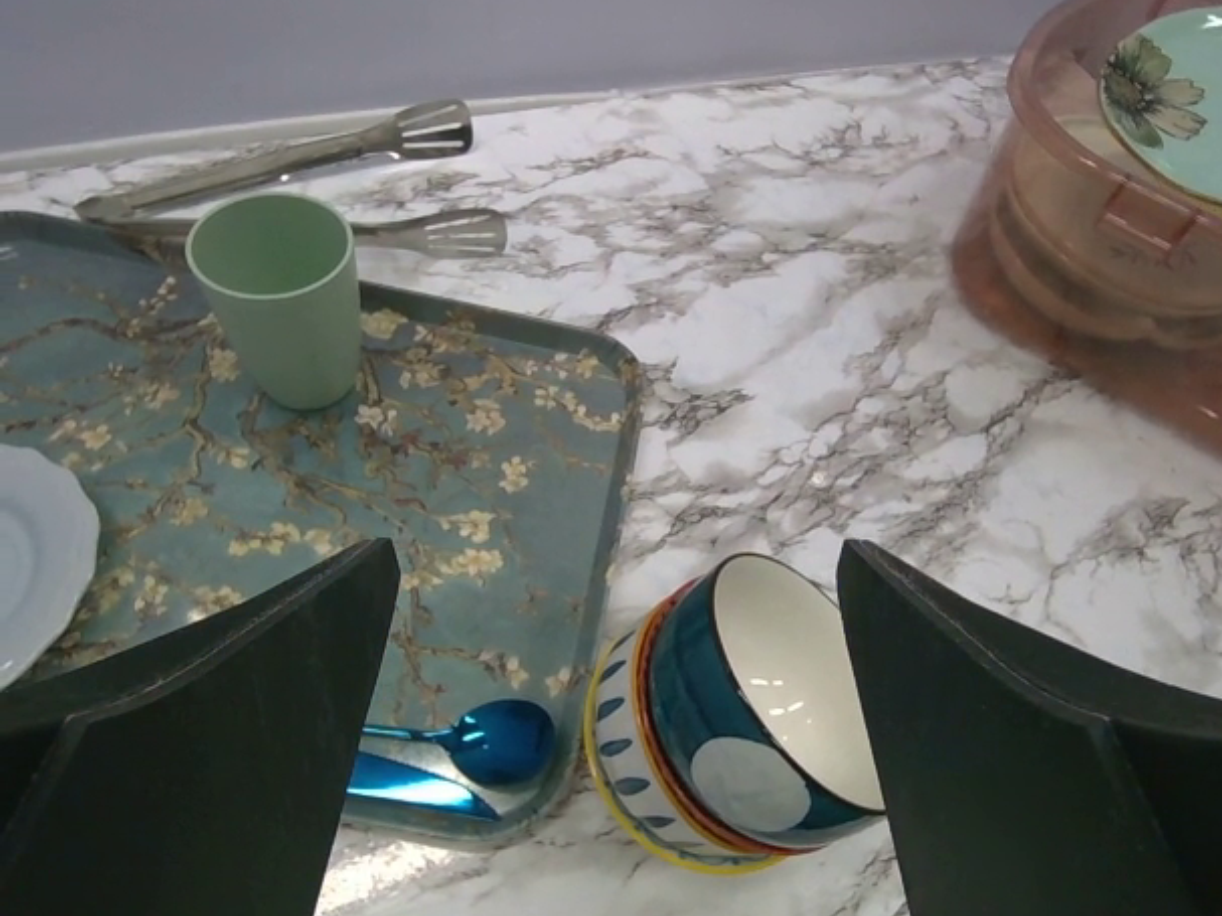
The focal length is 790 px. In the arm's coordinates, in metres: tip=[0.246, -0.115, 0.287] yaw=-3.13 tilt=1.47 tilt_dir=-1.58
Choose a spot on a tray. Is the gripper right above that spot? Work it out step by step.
Tray: at (480, 445)
Going straight down, the gripper lands at: (557, 819)
Error right in the image ≈ -0.058 m
Error up in the image ≈ 0.203 m
Image right, in the arm's axes = (cos(yaw), sin(yaw)) = (cos(-3.13), sin(-3.13)) = (-1.000, -0.012)
Image up, in the arm's axes = (-sin(yaw), cos(yaw)) = (0.012, -1.000)
Move = error right × image right + error up × image up = -0.058 × (-1.000, -0.012) + 0.203 × (0.012, -1.000) = (0.060, -0.202) m
Target = tip + move = (0.246, -0.115) + (0.060, -0.202) = (0.306, -0.317) m
Length of the move = √(0.060² + (-0.202)²) = 0.211 m
Lined up (within 0.02 m)? 0.211 ≥ 0.02, so no
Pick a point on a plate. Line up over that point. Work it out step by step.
Plate: at (47, 512)
Going straight down, the gripper lands at: (557, 819)
Error right in the image ≈ -0.264 m
Error up in the image ≈ 0.132 m
Image right, in the arm's axes = (cos(yaw), sin(yaw)) = (cos(-3.13), sin(-3.13)) = (-1.000, -0.012)
Image up, in the arm's axes = (-sin(yaw), cos(yaw)) = (0.012, -1.000)
Move = error right × image right + error up × image up = -0.264 × (-1.000, -0.012) + 0.132 × (0.012, -1.000) = (0.266, -0.129) m
Target = tip + move = (0.246, -0.115) + (0.266, -0.129) = (0.512, -0.244) m
Length of the move = √(0.266² + (-0.129)²) = 0.296 m
Lined up already (within 0.02 m)? 0.296 ≥ 0.02, so no
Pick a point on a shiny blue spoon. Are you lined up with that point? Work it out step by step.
Shiny blue spoon: at (498, 743)
Going straight down, the gripper lands at: (557, 819)
Error right in the image ≈ -0.030 m
Error up in the image ≈ 0.026 m
Image right, in the arm's axes = (cos(yaw), sin(yaw)) = (cos(-3.13), sin(-3.13)) = (-1.000, -0.012)
Image up, in the arm's axes = (-sin(yaw), cos(yaw)) = (0.012, -1.000)
Move = error right × image right + error up × image up = -0.030 × (-1.000, -0.012) + 0.026 × (0.012, -1.000) = (0.030, -0.026) m
Target = tip + move = (0.246, -0.115) + (0.030, -0.026) = (0.276, -0.141) m
Length of the move = √(0.030² + (-0.026)²) = 0.040 m
Lined up (within 0.02 m)? 0.040 ≥ 0.02, so no
